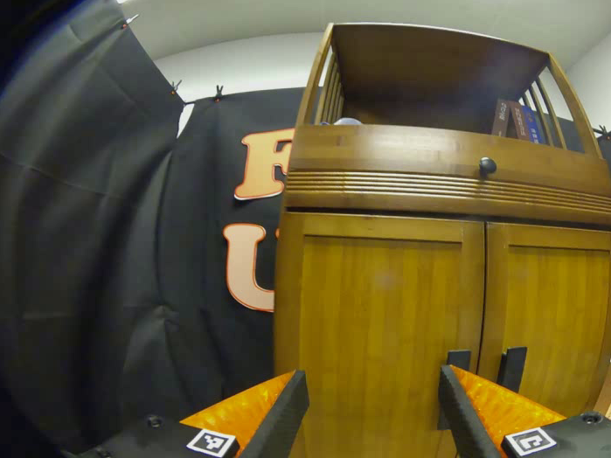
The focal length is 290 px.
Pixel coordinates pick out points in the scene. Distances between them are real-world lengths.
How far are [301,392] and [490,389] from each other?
9.7 cm

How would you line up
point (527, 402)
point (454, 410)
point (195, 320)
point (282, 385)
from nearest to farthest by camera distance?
point (527, 402), point (454, 410), point (282, 385), point (195, 320)

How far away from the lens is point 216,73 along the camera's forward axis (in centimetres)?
106.5

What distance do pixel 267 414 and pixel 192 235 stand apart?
0.726m

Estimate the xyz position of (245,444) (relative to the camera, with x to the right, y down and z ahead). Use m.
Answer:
(-0.028, 0.083, 0.069)

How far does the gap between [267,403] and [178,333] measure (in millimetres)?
751

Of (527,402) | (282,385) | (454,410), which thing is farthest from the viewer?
(282,385)

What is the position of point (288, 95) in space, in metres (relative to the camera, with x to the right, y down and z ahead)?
(-0.075, -0.454, 0.762)

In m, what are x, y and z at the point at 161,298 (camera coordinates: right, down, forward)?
(-0.442, 0.218, 0.735)

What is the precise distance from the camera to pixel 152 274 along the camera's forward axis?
72.7 centimetres

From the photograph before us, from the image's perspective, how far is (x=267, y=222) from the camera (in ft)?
2.337

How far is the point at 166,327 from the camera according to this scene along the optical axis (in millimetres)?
706

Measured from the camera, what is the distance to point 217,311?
712mm

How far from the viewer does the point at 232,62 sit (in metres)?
1.059

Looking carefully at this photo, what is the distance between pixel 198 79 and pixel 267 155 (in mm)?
800

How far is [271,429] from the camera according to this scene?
80 millimetres

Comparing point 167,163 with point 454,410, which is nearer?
point 454,410

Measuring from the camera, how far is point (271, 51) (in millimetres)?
1045

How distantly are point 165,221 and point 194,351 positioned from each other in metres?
0.430

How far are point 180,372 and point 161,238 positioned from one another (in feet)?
1.482

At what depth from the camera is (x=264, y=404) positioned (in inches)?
3.91

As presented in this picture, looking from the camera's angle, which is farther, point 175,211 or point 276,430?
point 175,211

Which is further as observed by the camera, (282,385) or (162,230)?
(162,230)
